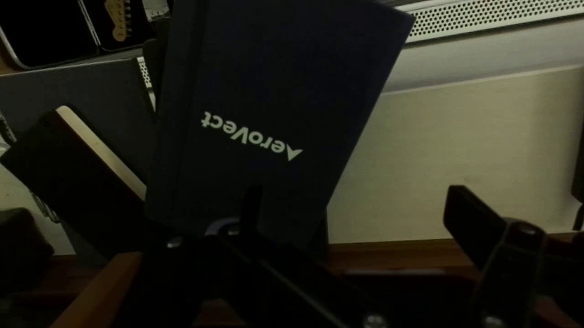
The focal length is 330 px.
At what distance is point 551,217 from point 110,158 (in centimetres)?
37.8

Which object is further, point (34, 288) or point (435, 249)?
point (34, 288)

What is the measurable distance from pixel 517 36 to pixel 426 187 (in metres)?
0.247

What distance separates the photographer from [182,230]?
0.284m

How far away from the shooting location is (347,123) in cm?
22.6

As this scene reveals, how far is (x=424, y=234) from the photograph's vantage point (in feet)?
0.995

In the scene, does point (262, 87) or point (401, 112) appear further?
point (401, 112)

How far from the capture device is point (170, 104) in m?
0.234

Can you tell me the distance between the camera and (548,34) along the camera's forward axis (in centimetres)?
38.1

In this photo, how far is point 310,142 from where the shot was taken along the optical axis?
23.5cm

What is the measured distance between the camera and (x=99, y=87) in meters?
0.275

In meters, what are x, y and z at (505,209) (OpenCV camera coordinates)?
(0.176, 0.037, 0.280)

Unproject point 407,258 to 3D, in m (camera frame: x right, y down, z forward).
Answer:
(0.104, 0.085, 0.307)

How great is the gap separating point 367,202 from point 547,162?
0.139m

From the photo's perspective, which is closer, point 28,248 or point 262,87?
point 262,87

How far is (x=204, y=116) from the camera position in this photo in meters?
0.235

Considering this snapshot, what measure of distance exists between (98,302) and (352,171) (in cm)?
22.2

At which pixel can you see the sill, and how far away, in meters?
[456,168], 0.271 meters
